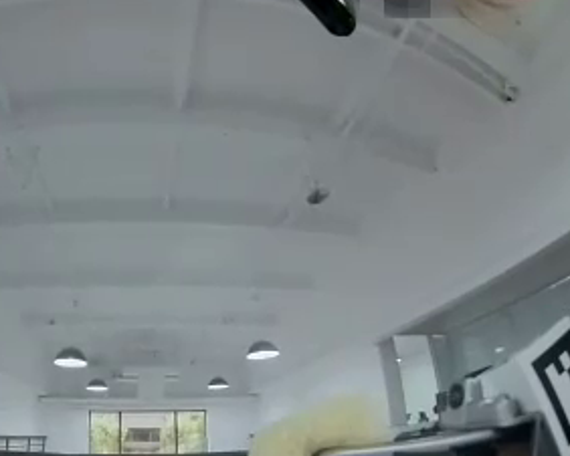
<question>What distance is pixel <237, 315> from the camera at? Reply in plain English.</question>
<answer>It's 6.11 m away.</answer>
<question>Can you tell if pixel <41, 271> is more than 2 m away from the camera?</question>
<answer>Yes.</answer>
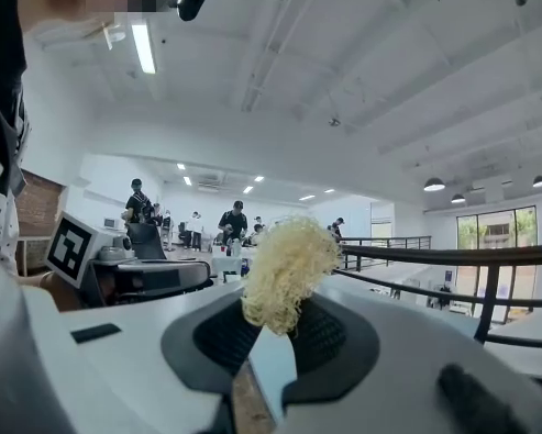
<question>What distance is pixel <261, 58> from the camera at? Reply in plain English.</question>
<answer>It's 1.77 m away.</answer>
<question>Can you tell if pixel <338, 140> is more than 2.4 m away from the camera?</question>
<answer>Yes.</answer>
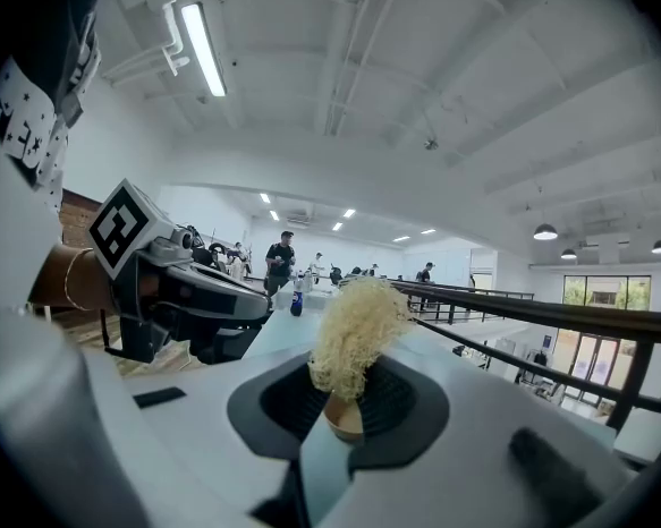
<question>What distance is pixel <203, 138> from the camera at? Reply in plain English.</question>
<answer>It's 2.45 m away.</answer>
<question>Can you tell if pixel <392, 224> is more than 9.3 m away from the camera?</question>
<answer>No.</answer>
